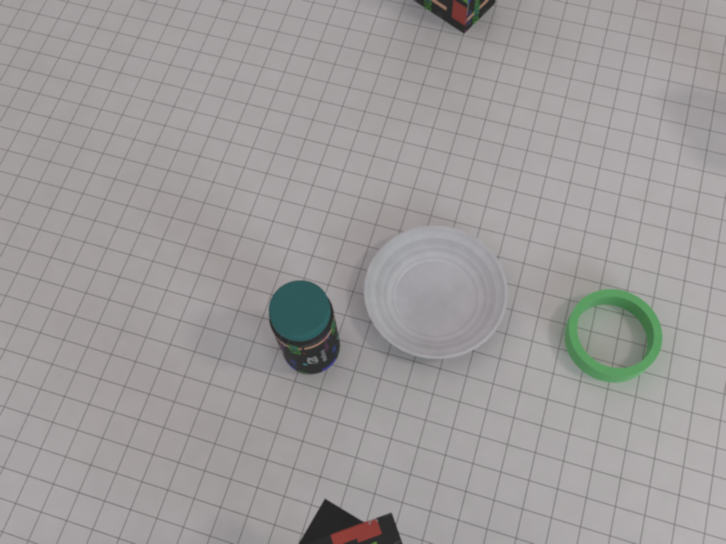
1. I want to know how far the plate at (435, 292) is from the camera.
84.8 cm
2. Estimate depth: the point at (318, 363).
78.6 cm
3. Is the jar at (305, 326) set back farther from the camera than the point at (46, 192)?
no
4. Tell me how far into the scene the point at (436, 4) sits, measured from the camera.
97.7 cm
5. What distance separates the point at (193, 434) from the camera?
80.2 cm
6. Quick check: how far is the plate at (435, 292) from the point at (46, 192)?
46.1 cm
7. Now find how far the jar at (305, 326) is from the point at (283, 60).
40.9 cm
